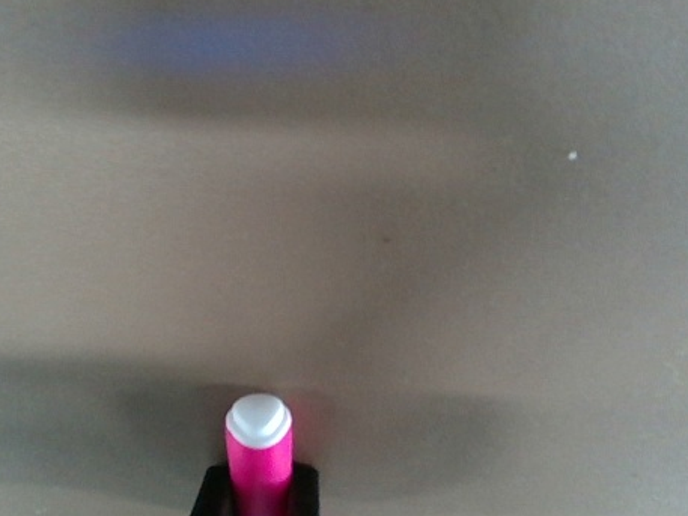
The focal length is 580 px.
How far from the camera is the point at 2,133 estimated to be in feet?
0.363

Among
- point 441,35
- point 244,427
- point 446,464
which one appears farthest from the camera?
point 446,464

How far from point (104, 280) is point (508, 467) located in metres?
0.113

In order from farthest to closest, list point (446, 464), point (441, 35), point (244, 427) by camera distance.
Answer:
point (446, 464) → point (244, 427) → point (441, 35)

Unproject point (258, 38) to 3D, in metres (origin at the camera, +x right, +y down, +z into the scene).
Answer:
(-0.015, -0.039, 0.105)

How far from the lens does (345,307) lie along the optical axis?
13.1 centimetres

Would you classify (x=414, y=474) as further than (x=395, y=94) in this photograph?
Yes

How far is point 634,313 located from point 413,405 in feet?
0.179

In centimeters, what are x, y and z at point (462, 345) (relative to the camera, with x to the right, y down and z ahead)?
(2.7, 2.0, 13.6)

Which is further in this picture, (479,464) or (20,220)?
(479,464)

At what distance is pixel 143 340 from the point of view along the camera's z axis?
5.27 inches

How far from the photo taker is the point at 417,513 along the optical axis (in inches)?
6.41

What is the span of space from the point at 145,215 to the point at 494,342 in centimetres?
8.3

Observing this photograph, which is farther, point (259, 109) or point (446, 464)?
point (446, 464)

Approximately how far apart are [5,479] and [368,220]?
0.127m

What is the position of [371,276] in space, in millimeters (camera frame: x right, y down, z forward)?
(6, 4, 127)

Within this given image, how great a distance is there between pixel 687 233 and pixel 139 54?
0.374 feet

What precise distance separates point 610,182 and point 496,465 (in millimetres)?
79

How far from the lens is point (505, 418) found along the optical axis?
0.147 meters

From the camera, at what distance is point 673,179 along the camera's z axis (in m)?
0.119

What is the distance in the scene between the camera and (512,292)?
5.13 inches

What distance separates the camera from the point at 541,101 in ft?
0.366

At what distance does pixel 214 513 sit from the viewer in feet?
0.426
